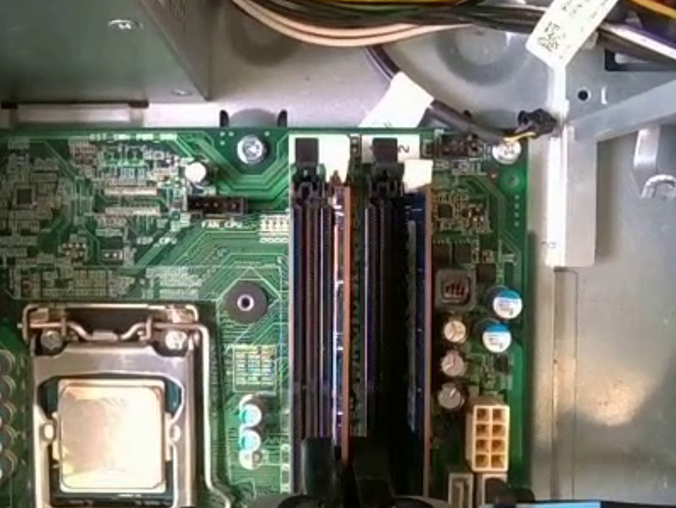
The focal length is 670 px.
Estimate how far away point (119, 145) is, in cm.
19.2
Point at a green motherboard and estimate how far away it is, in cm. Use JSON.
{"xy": [26, 342], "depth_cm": 19.2}
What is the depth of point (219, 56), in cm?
19.9
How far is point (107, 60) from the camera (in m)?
0.150
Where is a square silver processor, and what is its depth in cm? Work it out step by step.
Position in the image: (112, 420)
Endpoints: (110, 379), (110, 493)
Apparent size = 493 - 379 = 114 px
Actual size ≈ 3.3 cm
Distance from the camera = focal length × actual size / apparent size = 670 × 3.3 / 114 = 19.4 cm
